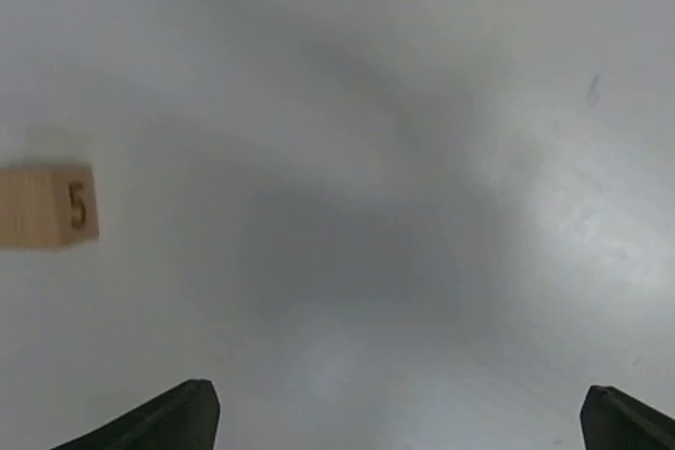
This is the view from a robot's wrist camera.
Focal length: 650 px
In the camera image, if the gripper moves a little to the left, is it moving toward or away from the lettered block seen at <38, 207>?
toward
Hit the lettered block seen at <38, 207> sideways toward the farthest side edge of the frame. Which way is that, right or left?
right
